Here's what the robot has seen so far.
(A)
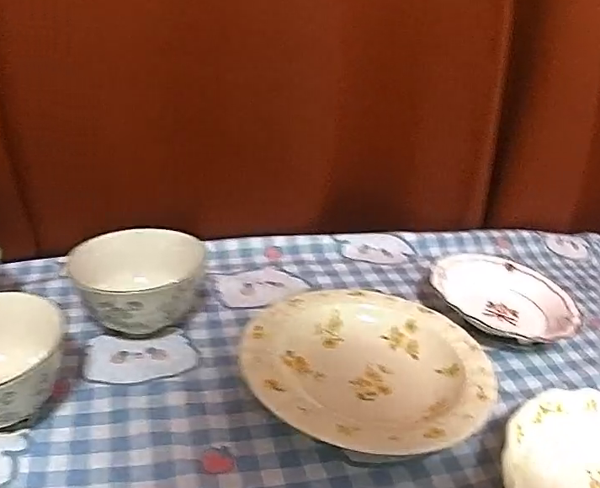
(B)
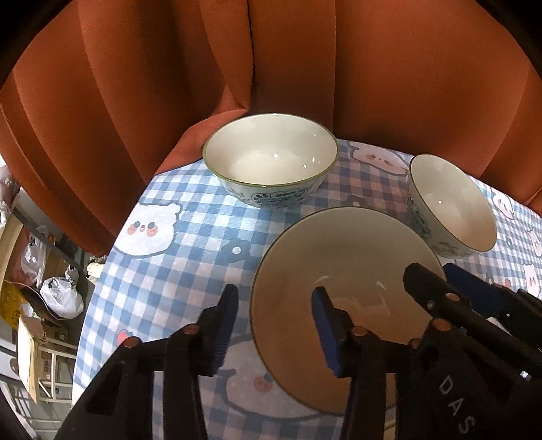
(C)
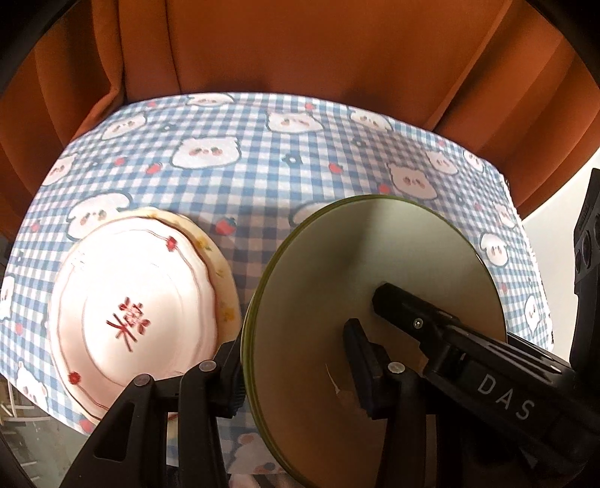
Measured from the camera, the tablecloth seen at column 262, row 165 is 290 mm away.
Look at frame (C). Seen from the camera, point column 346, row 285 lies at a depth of 121 mm.
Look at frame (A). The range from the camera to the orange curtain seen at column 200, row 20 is 507 mm.
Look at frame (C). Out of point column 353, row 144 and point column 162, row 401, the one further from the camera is point column 353, row 144.
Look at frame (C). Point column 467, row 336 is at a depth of 64 mm.
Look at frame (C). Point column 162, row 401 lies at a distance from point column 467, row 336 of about 112 mm.
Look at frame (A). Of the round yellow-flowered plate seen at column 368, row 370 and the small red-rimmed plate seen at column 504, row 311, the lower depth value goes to the round yellow-flowered plate.
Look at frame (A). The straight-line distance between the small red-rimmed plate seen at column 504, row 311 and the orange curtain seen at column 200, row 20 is 445 mm.
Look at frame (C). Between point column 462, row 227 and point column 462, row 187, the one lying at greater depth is point column 462, row 187.
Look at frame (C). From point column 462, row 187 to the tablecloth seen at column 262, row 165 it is 424 mm.
